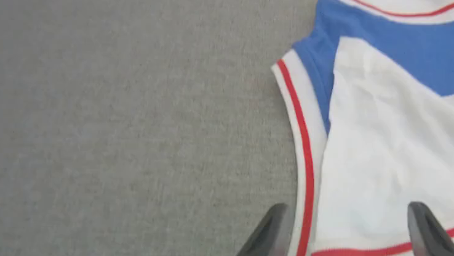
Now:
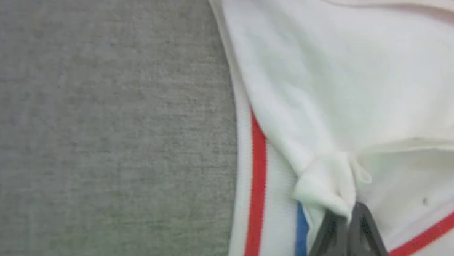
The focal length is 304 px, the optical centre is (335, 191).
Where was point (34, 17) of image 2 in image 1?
[199, 161]
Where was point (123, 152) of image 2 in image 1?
[237, 234]
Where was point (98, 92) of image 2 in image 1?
[228, 200]
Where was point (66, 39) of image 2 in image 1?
[214, 172]
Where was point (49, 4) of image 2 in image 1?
[207, 153]
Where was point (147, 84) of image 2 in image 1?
[253, 195]
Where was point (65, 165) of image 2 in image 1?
[208, 240]
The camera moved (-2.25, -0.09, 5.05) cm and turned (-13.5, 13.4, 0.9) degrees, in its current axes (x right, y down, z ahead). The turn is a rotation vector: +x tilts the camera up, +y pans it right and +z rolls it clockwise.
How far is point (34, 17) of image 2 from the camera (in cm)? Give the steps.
Same point in image 1: (199, 161)
Lens distortion: too large to triangulate
Depth by eye ≈ 7.9 cm
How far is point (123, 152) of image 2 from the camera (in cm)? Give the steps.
Same point in image 1: (237, 234)
Lens distortion: small
Corrected for the turn = (237, 234) rotated by (13.5, -13.4, -0.9) degrees = (151, 165)
Disparity in x = 151 - 123 = 28 px
Pixels from centre = 151 - 335 = -184 px
Depth = (focal length * move right - pixels from centre * move ahead) / disparity = (304 * (-2.25) - (-184) * 5.05) / 28 = (-684 - (-929.2)) / 28 = 245.2 / 28 = 8.8 cm
